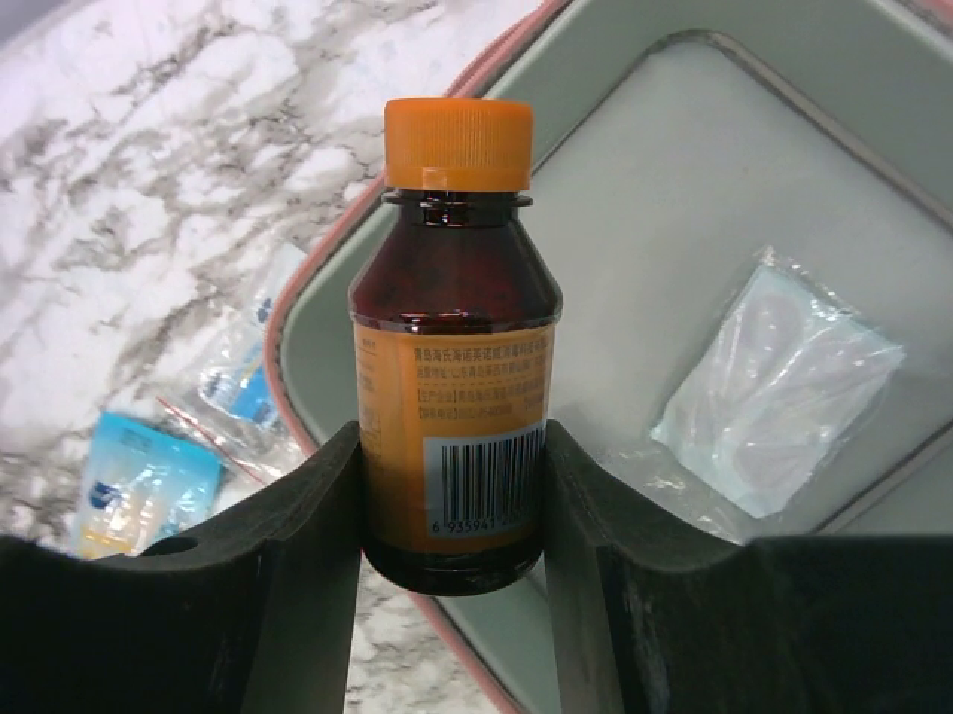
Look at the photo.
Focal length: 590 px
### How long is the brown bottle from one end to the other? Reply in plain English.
Maybe 9.4 centimeters.

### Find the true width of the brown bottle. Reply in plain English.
I'd estimate 3.8 centimeters.

